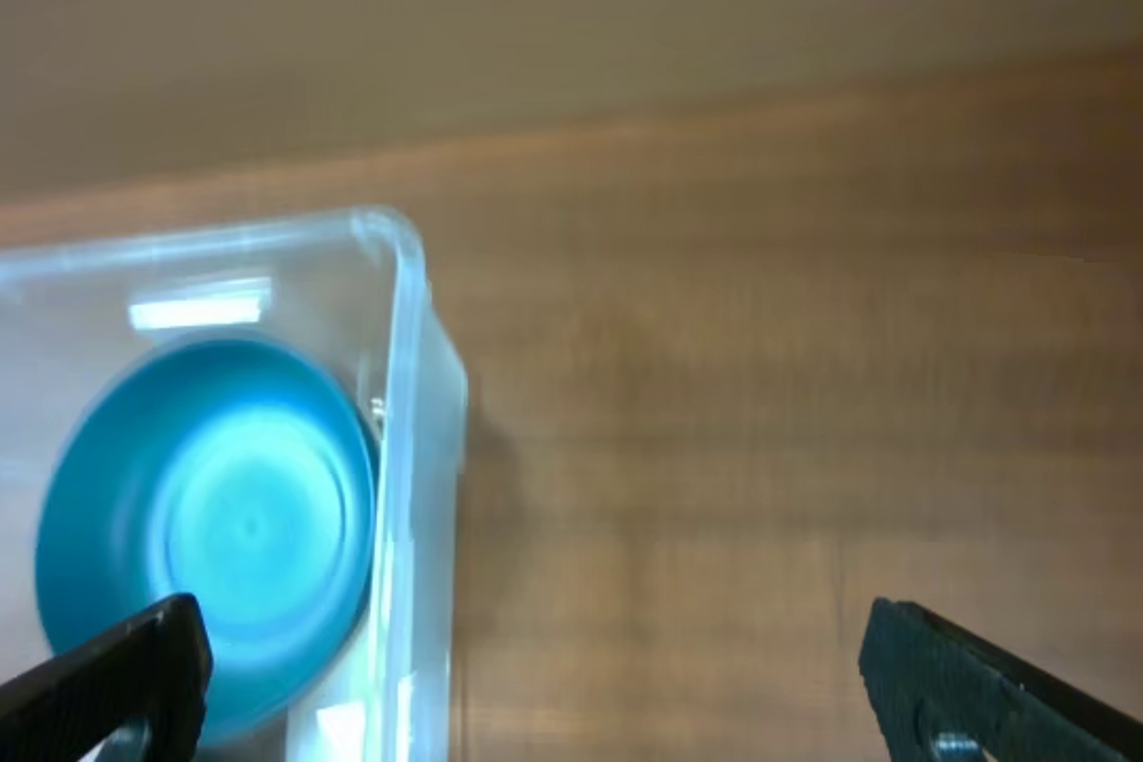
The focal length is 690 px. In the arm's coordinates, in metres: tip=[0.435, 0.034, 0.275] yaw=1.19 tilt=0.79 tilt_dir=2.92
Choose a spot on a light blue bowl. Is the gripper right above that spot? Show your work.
Light blue bowl: at (212, 494)
Where the gripper would land: (637, 632)
Error right in the image ≈ -0.243 m
Error up in the image ≈ 0.073 m
Image right, in the arm's axes = (cos(yaw), sin(yaw)) = (cos(1.19), sin(1.19)) = (0.372, 0.928)
Image up, in the arm's axes = (-sin(yaw), cos(yaw)) = (-0.928, 0.372)
Move = error right * image right + error up * image up = -0.243 * (0.372, 0.928) + 0.073 * (-0.928, 0.372) = (-0.158, -0.198) m
Goal = tip + move = (0.435, 0.034) + (-0.158, -0.198) = (0.277, -0.164) m
Distance to move = sqrt((-0.158)^2 + (-0.198)^2) = 0.253 m
Lined up (within 0.02 m)? 0.253 >= 0.02, so no
